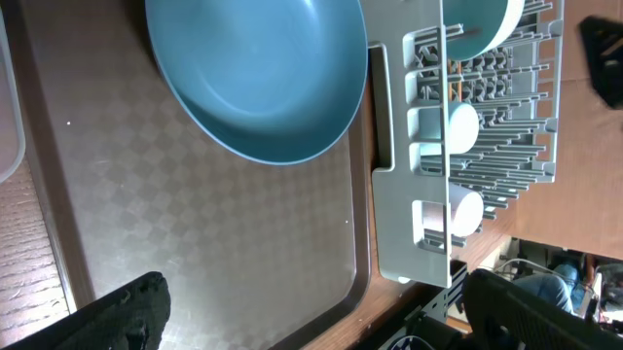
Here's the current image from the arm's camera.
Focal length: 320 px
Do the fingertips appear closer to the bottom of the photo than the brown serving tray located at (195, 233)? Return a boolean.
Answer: True.
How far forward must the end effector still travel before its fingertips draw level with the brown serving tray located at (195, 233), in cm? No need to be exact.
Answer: 14 centimetres.
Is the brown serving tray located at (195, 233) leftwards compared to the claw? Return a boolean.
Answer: True
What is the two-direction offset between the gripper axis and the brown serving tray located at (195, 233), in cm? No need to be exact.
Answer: 10 centimetres to the left; 9 centimetres down.
